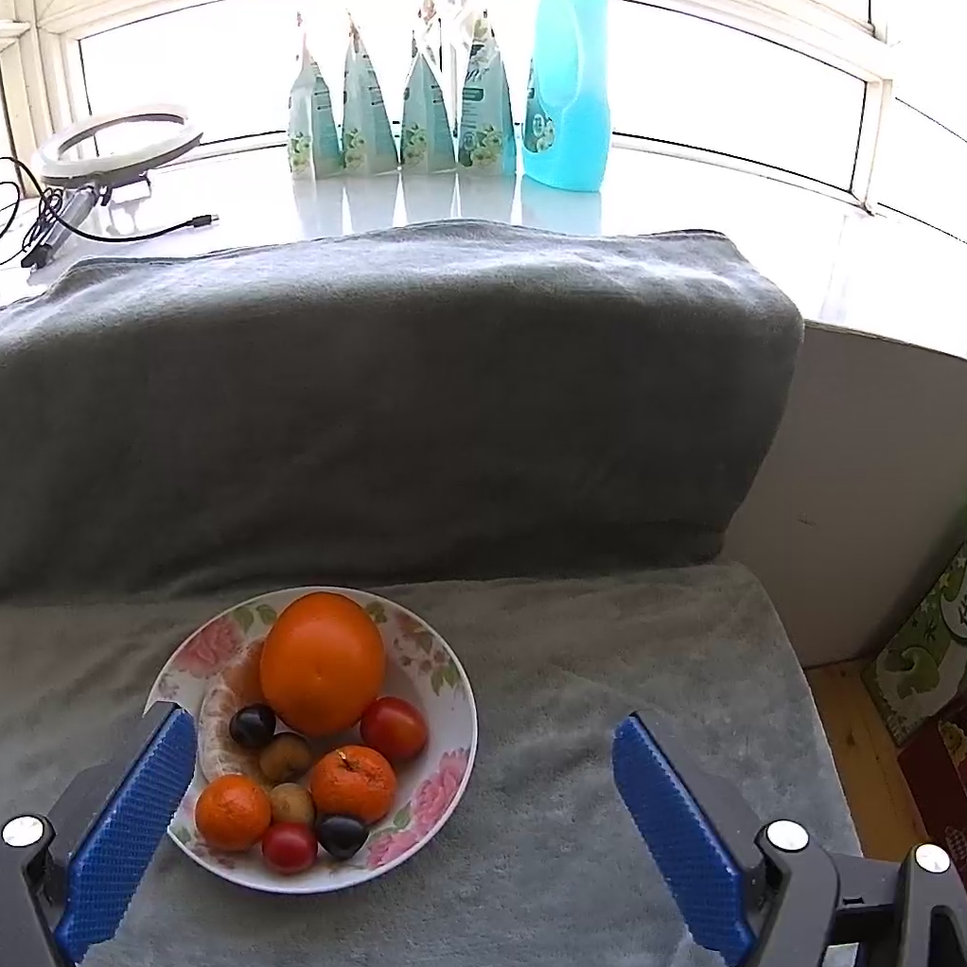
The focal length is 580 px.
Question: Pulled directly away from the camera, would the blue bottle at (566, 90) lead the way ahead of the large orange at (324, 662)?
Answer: yes

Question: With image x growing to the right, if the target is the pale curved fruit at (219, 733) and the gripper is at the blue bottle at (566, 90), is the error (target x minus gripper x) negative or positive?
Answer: negative

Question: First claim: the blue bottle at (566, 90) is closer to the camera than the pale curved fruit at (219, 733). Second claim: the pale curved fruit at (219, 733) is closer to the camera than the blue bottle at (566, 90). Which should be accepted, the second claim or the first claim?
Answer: the second claim

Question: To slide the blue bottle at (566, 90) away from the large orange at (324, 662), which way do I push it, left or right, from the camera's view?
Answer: right

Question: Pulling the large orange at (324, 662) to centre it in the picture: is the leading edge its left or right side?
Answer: right

